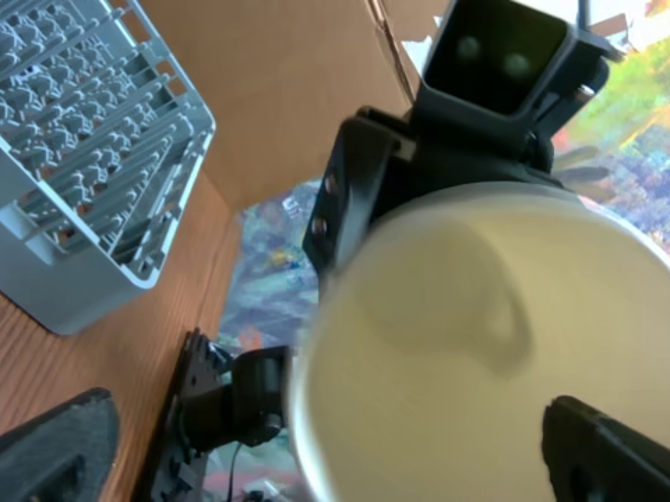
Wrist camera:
Query: Who is nearer to the camera, the surface at (20, 232) or the surface at (101, 169)?
Result: I'd say the surface at (20, 232).
Query: Is the surface at (32, 368) in excess of 30cm from the lens?
Result: Yes.
Query: Please compare the surface at (99, 197) and the surface at (228, 329) and say which is nearer to the camera.
Result: The surface at (99, 197) is nearer the lens.
Query: The surface at (151, 253) is how far from the camera? Give it in centimeters.
Result: It's about 47.3cm away.
Query: If I'm looking through this camera, how far away is the surface at (191, 92)? Give it in centimeters.
Result: Approximately 75.7cm.
